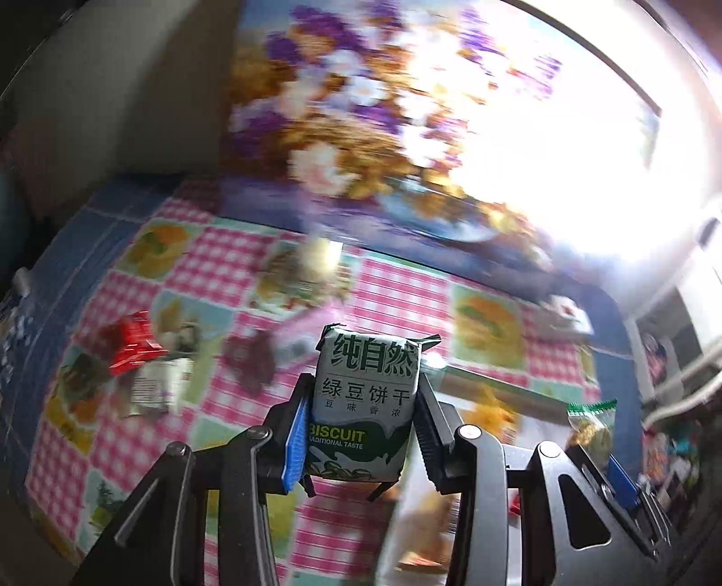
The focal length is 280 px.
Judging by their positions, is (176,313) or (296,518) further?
(176,313)

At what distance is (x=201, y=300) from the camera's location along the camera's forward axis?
29.5 centimetres

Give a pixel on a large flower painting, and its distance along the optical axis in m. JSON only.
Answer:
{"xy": [342, 113], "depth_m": 0.264}

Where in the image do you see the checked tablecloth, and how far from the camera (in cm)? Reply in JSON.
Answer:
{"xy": [216, 270], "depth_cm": 32.2}

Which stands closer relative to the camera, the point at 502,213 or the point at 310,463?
the point at 310,463

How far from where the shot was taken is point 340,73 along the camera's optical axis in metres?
0.231

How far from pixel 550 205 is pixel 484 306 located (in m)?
0.172

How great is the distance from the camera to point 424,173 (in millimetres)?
298

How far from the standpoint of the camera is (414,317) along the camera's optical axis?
12.98 inches

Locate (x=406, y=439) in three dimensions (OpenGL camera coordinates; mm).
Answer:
(18, -50, -97)

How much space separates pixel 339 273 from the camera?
34.8 cm

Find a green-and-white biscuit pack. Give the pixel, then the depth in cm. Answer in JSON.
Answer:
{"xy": [364, 396], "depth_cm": 10.0}

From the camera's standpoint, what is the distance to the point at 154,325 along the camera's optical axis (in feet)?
0.871

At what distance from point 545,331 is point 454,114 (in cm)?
31.4

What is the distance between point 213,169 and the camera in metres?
0.429

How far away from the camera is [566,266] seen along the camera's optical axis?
0.331 m

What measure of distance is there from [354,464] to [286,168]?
0.343m

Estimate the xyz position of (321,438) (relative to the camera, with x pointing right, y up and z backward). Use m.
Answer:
(-0.014, -0.048, -0.095)

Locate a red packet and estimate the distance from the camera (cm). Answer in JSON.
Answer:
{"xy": [133, 347], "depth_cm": 21.2}

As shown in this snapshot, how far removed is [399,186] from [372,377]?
0.916ft

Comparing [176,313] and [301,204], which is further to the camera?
[301,204]
